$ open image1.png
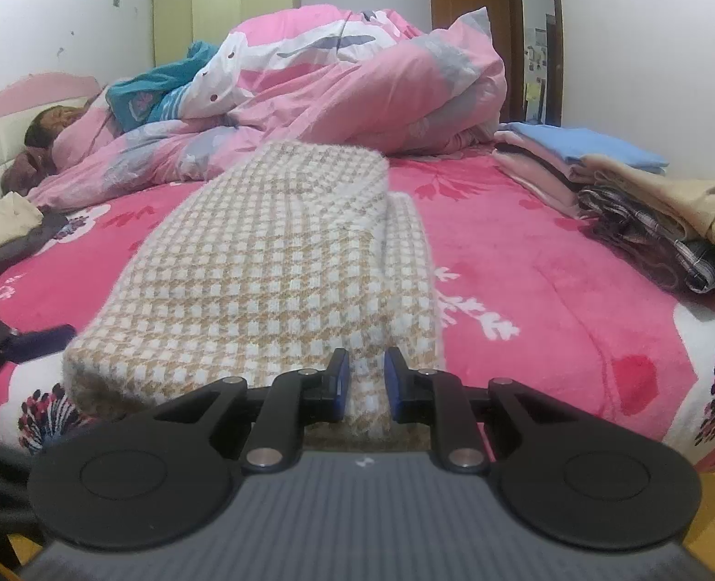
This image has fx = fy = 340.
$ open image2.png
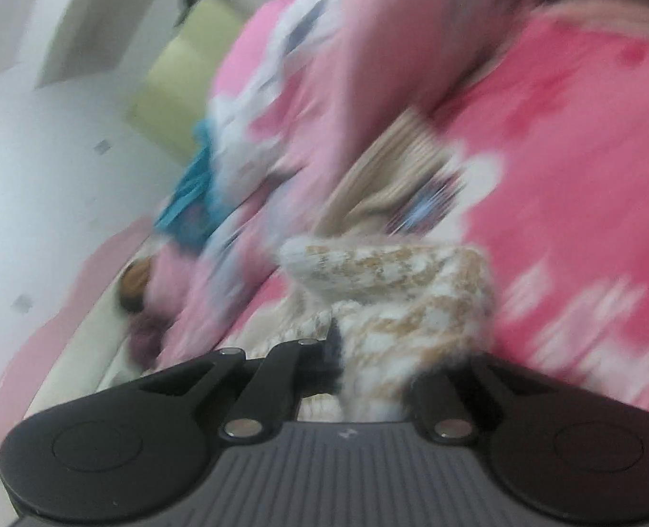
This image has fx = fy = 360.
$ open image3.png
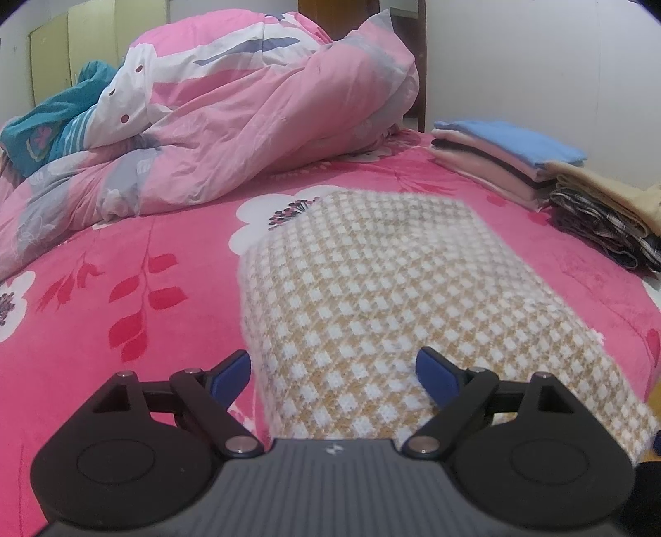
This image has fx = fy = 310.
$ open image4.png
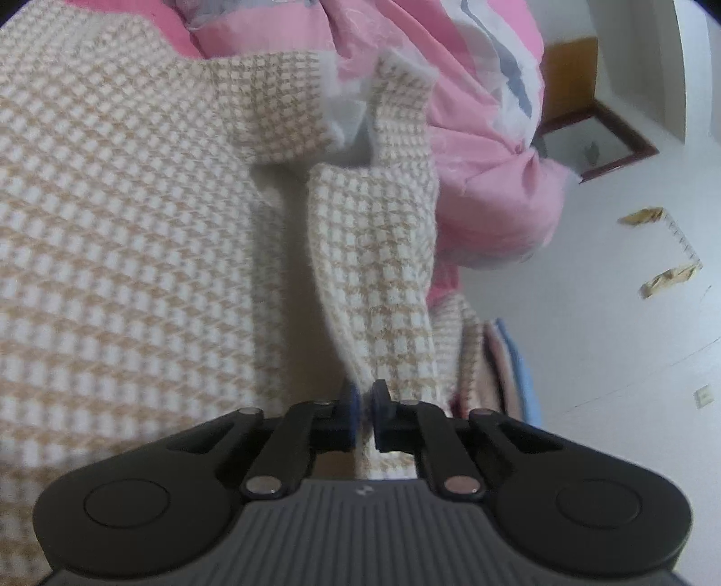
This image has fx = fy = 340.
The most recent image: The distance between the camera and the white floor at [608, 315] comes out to 50.2 inches.
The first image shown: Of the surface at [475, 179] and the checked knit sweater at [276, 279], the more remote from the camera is the surface at [475, 179].
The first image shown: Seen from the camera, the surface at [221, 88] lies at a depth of 29.4 inches.
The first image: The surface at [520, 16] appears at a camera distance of 71.7 inches.
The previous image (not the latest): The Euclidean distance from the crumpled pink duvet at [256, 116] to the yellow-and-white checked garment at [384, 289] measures 18.6 inches.
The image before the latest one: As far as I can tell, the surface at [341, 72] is 18.4 inches from the camera.
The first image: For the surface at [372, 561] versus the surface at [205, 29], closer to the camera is the surface at [372, 561].
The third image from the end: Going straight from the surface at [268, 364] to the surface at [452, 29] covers 21.8 inches.
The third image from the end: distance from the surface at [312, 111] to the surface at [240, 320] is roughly 20.6 inches
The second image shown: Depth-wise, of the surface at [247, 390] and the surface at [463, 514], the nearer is the surface at [463, 514].
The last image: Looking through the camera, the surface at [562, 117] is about 82.3 inches away.
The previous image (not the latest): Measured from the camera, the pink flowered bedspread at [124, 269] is 14.5 inches away.
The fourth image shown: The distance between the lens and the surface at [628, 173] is 58.0 inches.
